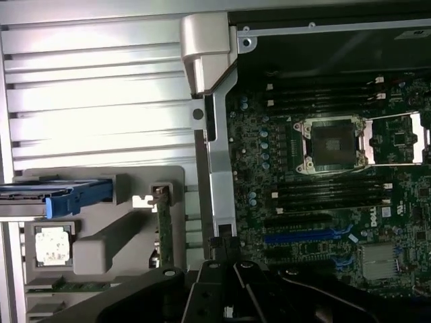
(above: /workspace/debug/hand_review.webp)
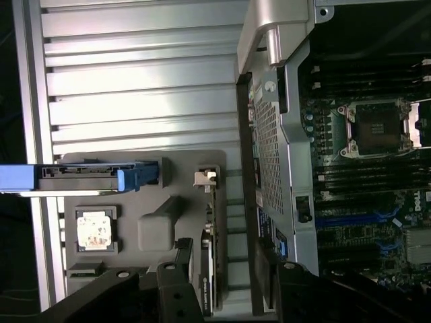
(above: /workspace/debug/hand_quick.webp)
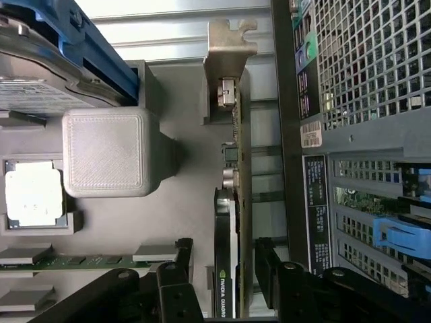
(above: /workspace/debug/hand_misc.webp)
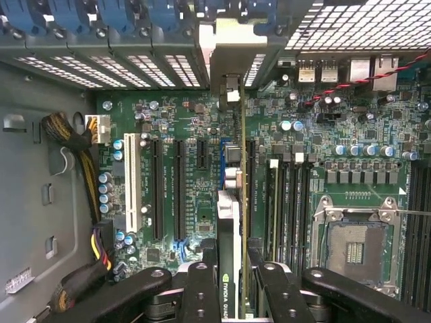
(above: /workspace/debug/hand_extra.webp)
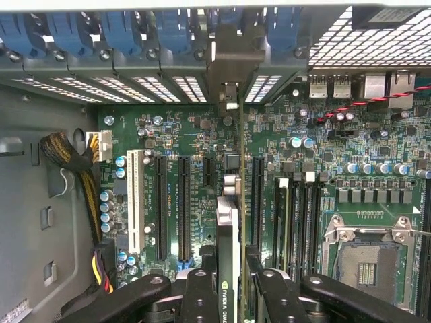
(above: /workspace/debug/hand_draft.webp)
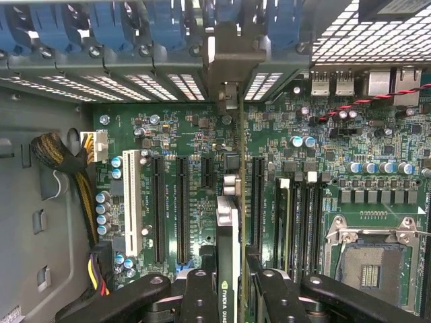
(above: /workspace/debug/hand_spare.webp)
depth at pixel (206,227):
22 cm
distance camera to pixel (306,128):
21 cm
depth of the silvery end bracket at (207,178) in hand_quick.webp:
24 cm
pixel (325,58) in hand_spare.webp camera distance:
16 cm
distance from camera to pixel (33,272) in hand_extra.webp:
17 cm
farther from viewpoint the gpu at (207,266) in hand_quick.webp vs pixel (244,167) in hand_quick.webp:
pixel (244,167) in hand_quick.webp
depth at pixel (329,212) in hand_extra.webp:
23 cm
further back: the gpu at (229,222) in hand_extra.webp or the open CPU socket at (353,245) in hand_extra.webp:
the open CPU socket
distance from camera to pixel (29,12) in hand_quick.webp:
36 cm
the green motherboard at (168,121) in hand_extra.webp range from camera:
24 cm
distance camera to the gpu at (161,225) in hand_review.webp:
29 cm
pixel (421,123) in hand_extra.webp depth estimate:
22 cm
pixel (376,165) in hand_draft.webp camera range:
22 cm
